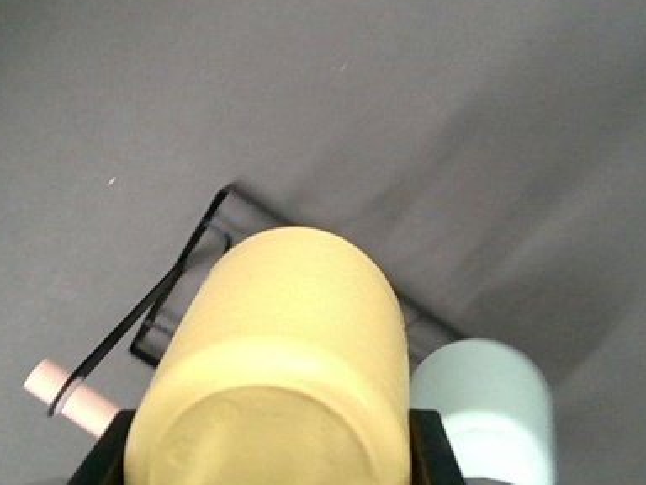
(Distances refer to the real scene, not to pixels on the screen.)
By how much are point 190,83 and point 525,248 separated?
226 mm

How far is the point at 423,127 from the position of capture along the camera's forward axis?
386 mm

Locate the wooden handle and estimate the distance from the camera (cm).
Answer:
[56, 386], 24.6 cm

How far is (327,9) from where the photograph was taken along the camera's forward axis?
14.71 inches

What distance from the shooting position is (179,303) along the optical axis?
0.42 meters

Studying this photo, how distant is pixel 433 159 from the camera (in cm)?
39.0

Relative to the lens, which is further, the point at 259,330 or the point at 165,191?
the point at 165,191

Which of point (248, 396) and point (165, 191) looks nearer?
point (248, 396)

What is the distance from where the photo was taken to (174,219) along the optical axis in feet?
1.34

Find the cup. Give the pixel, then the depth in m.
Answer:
(270, 420), 0.125 m

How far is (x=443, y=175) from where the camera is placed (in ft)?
1.29

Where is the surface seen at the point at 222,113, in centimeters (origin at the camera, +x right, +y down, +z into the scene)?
(-6.1, -7.8, 39.0)

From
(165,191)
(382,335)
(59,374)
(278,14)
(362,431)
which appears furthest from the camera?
(165,191)

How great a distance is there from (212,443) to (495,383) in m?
0.20

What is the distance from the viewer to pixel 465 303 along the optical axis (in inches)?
16.15

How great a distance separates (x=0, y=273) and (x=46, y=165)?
80 millimetres

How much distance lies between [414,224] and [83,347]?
0.761 feet

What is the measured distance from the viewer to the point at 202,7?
37.7 centimetres

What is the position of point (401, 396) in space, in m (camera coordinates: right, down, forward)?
(0.017, 0.033, 0.140)
